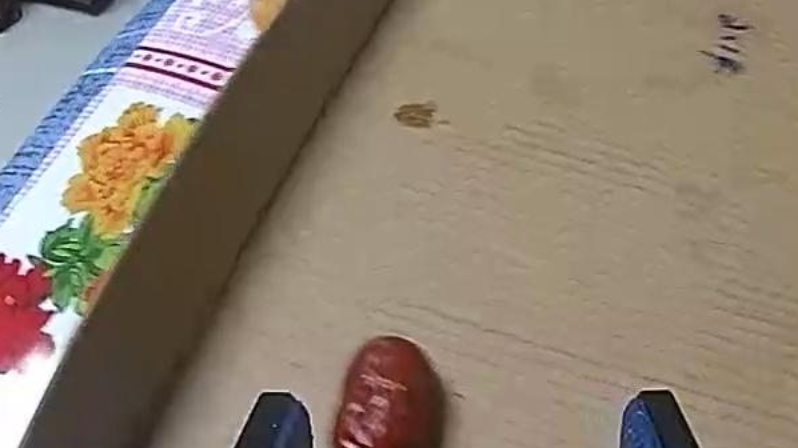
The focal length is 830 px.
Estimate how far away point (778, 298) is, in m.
0.195
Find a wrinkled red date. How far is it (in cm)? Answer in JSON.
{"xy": [388, 423], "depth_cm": 15.9}
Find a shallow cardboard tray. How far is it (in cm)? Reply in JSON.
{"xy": [641, 87], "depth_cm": 23.5}
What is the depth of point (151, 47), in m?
0.246
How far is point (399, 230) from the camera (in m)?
0.206
